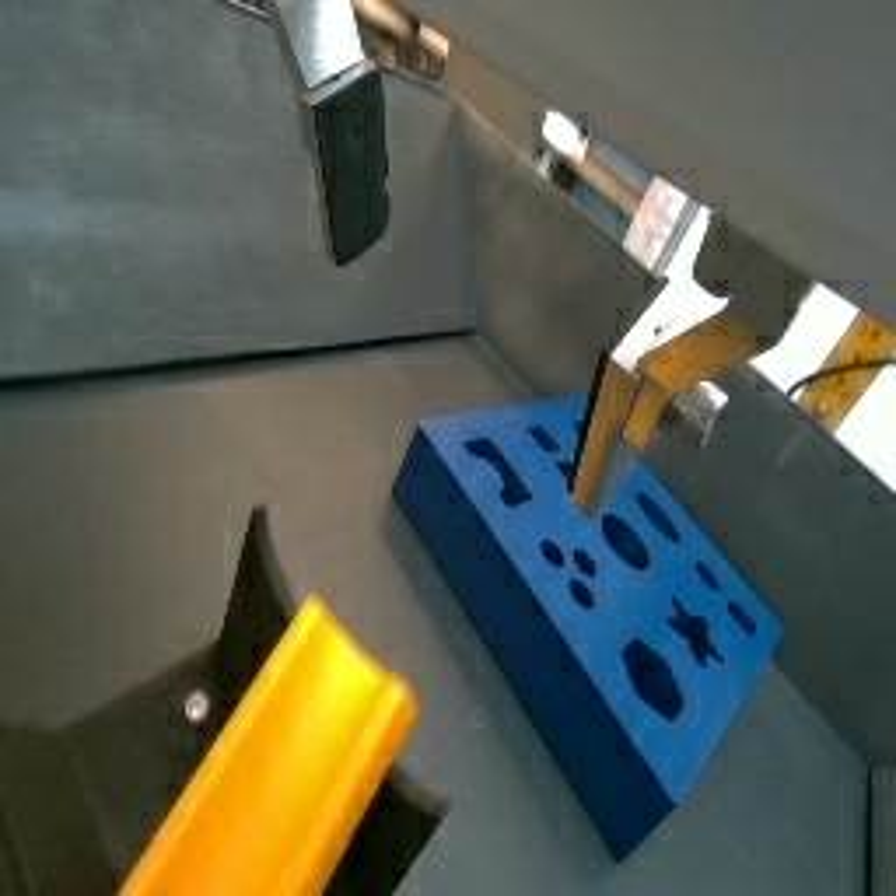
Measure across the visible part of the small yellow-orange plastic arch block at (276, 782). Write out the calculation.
Real size ≈ 5.2 cm
Edge pixels: (214, 743), (353, 831)
Size in pixels = √((353 − 214)² + (831 − 743)²) = 165 px
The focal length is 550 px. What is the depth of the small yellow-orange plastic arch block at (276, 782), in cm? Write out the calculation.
Depth = focal length × real size / size in pixels = 550 × 5.2 / 165 = 17.3 cm
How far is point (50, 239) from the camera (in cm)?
31.9
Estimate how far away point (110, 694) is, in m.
0.235
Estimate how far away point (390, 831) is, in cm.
20.4
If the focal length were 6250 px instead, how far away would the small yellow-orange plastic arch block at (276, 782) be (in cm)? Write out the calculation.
Depth = focal length × real size / size in pixels = 6250 × 5.2 / 165 = 197.0 cm
